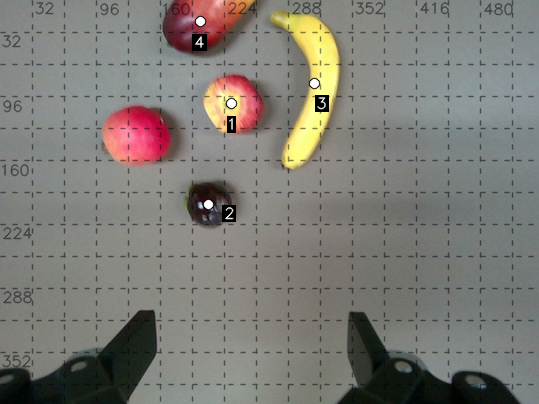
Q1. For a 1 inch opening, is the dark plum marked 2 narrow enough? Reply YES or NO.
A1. NO

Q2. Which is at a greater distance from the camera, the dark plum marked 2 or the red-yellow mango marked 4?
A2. the dark plum

